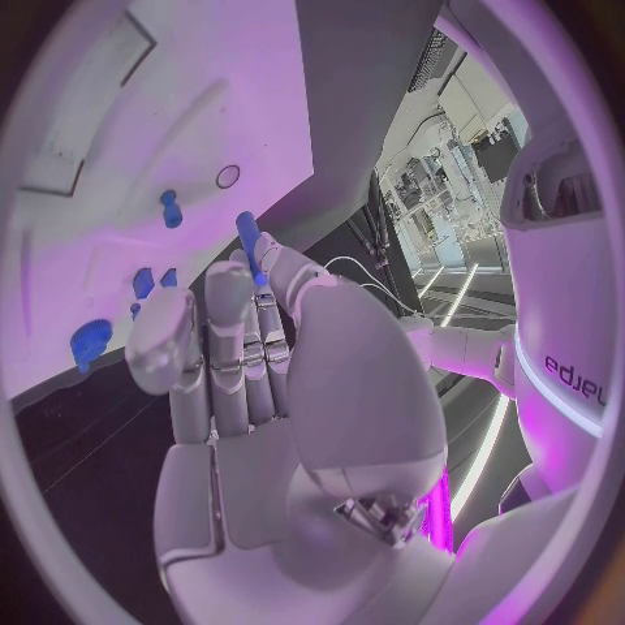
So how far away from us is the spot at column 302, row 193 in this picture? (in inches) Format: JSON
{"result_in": 9.7}
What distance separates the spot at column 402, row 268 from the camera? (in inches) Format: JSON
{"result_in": 50.3}
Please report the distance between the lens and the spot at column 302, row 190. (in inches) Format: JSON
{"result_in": 9.4}
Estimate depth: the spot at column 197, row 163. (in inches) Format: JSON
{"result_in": 3.6}
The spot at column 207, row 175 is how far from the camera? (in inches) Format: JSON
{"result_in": 4.2}
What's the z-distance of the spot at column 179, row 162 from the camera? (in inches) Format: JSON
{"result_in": 3.2}
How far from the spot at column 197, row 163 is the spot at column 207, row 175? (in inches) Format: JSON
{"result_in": 0.6}
